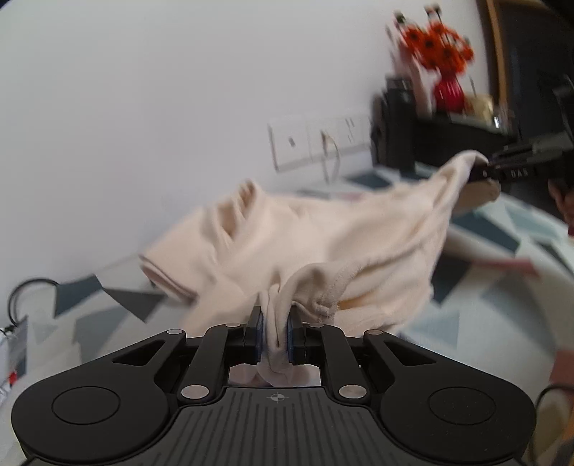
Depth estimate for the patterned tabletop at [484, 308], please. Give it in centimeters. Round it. Approximately 23 cm.
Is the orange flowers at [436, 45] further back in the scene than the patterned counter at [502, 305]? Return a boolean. true
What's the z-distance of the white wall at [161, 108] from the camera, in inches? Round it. Roughly 15 in.
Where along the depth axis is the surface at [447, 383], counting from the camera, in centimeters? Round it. Close to 6 cm.
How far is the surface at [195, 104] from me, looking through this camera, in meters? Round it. 0.40 m.
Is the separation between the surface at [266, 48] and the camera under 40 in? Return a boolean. true
